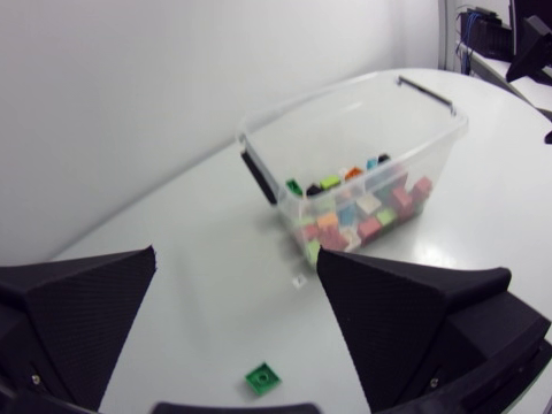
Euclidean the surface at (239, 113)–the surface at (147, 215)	12.9 inches
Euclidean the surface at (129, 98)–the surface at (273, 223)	14.5 inches
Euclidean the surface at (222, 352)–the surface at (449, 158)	21.8 inches
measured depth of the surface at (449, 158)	18.4 inches
